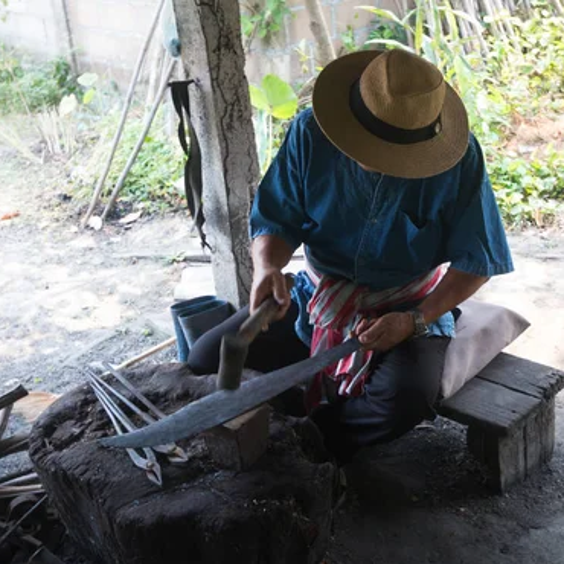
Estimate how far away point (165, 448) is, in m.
2.162
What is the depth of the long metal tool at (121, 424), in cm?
199.2
